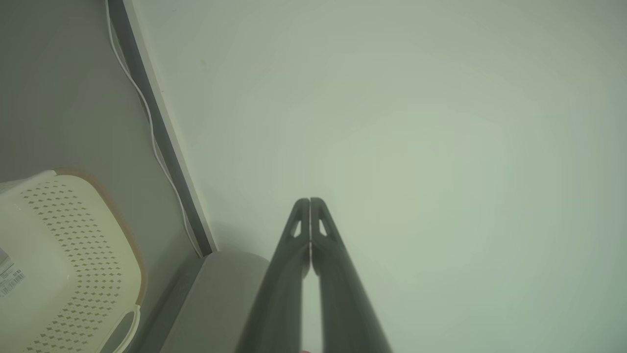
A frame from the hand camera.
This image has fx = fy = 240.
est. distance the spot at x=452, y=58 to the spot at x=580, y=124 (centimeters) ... 44.9
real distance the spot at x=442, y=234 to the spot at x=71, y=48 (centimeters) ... 118.2
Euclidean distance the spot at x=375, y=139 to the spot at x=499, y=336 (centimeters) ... 126.0
